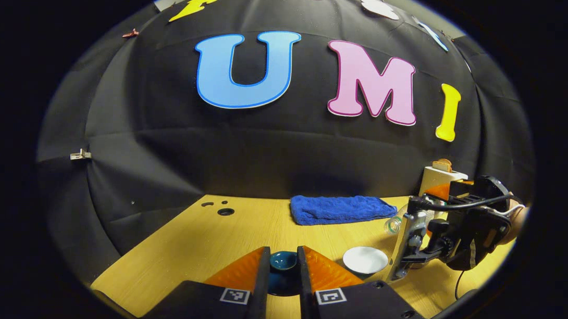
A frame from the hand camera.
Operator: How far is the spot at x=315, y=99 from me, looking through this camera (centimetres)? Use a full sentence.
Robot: The distance from the camera to the spot at x=315, y=99 is 47.1 cm.
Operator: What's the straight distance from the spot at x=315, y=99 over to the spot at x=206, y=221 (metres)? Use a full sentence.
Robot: The actual distance between the spot at x=315, y=99 and the spot at x=206, y=221 is close to 0.519 m.
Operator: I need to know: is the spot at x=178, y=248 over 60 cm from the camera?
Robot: No.
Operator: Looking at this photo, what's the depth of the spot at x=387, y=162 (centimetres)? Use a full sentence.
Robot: Looking through the camera, the spot at x=387, y=162 is about 52.2 cm away.
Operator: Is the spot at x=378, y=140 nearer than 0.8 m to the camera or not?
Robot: Yes.
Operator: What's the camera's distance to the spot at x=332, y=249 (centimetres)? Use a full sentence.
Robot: Relative to the camera, the spot at x=332, y=249 sits at a depth of 31.3 cm.
